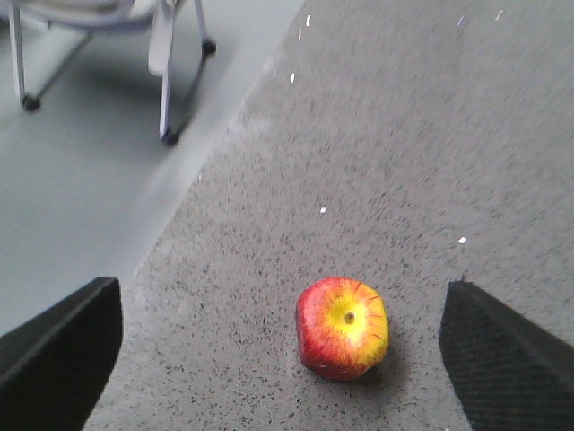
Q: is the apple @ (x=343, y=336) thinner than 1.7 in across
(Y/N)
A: N
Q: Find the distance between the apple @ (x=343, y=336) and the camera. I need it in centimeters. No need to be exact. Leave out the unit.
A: 31
